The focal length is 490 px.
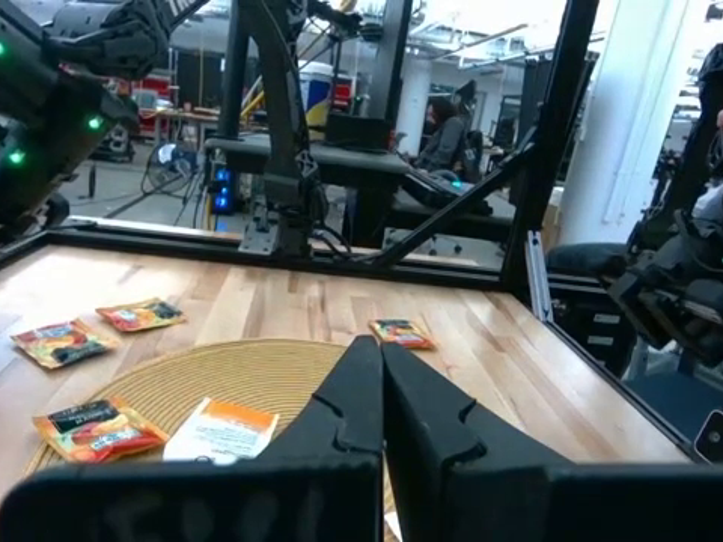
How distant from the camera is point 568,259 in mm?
903

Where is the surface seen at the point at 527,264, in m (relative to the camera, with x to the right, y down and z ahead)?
(0.252, -0.010, 0.753)

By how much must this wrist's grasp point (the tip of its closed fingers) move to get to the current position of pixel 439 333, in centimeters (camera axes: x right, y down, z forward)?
(9.2, 5.9, 51.2)

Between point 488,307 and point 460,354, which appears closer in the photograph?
point 460,354

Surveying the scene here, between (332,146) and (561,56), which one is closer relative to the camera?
(561,56)

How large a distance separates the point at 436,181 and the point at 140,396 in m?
0.987

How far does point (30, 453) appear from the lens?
1.046 feet

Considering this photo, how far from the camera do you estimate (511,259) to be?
31.46 inches

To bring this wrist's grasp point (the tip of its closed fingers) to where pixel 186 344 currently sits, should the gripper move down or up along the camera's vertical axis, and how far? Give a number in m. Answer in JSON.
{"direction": "down", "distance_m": 0.057}

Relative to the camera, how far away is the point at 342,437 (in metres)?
0.063

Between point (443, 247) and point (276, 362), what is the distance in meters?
0.520

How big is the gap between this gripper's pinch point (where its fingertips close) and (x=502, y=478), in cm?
6.4

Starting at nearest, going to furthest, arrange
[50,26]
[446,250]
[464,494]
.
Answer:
[464,494]
[50,26]
[446,250]

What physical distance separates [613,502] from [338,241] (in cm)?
90.6

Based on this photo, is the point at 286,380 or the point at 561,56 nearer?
the point at 286,380

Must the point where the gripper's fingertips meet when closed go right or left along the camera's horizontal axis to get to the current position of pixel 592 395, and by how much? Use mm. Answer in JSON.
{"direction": "right", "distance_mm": 238}

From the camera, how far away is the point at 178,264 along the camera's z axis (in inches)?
28.51

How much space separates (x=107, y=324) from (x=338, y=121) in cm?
99.5

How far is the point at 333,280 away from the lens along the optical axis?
2.486ft

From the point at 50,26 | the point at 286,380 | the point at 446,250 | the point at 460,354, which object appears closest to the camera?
the point at 50,26

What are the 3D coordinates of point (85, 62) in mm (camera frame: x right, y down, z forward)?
(-204, -154, 350)

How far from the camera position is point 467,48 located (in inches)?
152.83

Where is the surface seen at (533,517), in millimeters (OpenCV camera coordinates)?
(14, 21, 41)

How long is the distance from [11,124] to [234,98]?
77.0cm

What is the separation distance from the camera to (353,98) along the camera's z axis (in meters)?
1.509

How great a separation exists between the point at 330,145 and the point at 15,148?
3.450 ft

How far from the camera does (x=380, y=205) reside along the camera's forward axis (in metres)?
1.156
